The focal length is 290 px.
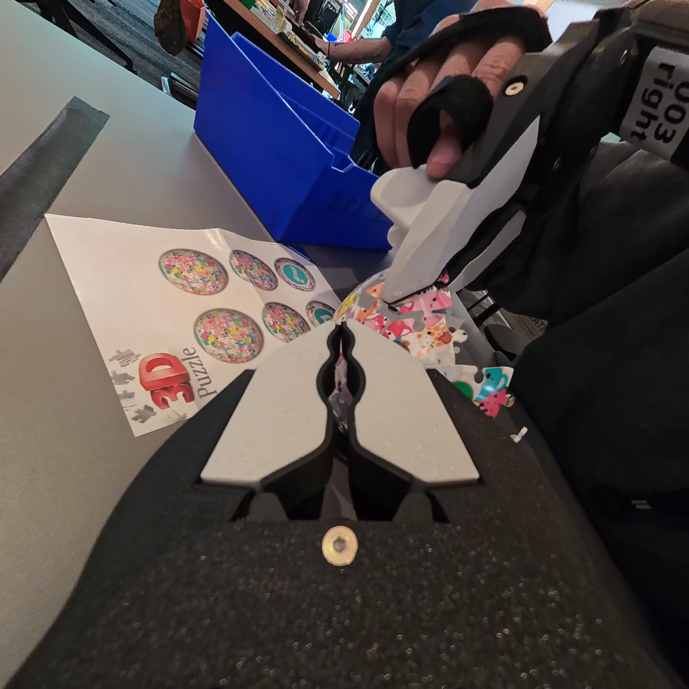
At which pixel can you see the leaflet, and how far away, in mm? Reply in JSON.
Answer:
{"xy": [168, 309], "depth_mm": 181}

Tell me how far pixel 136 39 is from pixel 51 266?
124.19 inches

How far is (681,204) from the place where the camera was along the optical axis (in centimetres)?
26.9

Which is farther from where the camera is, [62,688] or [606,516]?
[606,516]

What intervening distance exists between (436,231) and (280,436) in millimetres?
100

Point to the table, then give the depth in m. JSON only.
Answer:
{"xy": [56, 373], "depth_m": 0.128}

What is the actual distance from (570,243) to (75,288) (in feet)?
1.487

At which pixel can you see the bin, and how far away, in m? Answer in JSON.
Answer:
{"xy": [268, 149], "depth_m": 0.272}

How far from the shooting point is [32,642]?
8.7cm

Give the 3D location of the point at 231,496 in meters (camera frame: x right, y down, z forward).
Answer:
(-0.023, 0.032, 0.060)

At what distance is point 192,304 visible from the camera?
0.636 ft

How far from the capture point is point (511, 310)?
41.5cm

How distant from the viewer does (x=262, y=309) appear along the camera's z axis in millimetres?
227

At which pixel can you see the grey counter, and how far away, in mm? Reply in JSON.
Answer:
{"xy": [56, 335], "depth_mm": 137}

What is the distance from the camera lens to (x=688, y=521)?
0.924 feet

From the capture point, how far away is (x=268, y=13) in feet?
4.409

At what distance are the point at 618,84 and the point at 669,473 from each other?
1.167ft

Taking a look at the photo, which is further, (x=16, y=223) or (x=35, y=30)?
(x=35, y=30)

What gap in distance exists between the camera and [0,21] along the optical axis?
24.7cm

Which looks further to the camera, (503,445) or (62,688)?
(503,445)

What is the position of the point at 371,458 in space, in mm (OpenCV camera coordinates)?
(6, 27, 68)
